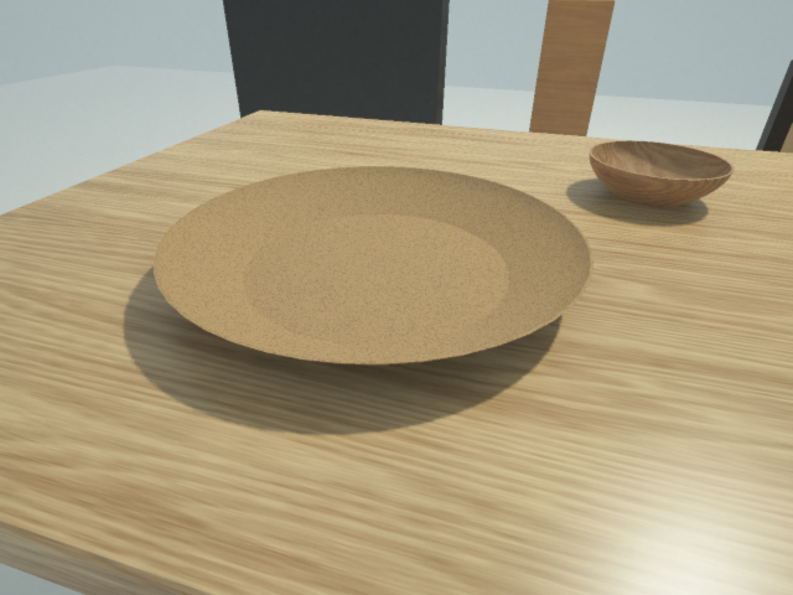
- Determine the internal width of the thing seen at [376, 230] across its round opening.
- 24.2 cm
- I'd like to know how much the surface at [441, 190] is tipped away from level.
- 30°
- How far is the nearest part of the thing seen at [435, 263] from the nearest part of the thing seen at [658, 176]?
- 8.7 cm
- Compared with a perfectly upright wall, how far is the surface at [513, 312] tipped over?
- 63°
